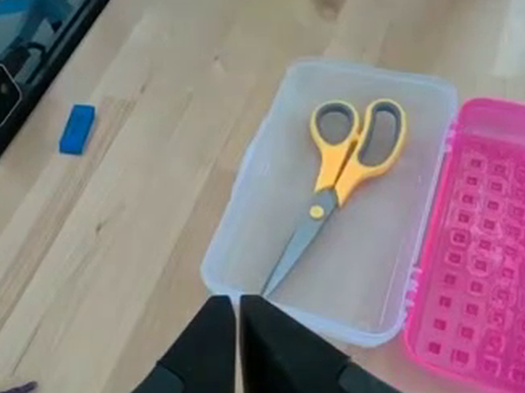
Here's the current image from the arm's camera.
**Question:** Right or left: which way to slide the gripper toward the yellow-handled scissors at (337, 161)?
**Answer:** I'd say right.

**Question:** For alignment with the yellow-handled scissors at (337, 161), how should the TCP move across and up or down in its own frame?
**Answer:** It's 10.3 cm to the right and 3.6 cm down.

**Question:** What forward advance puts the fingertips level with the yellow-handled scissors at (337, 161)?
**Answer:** The yellow-handled scissors at (337, 161): 30.4 cm.

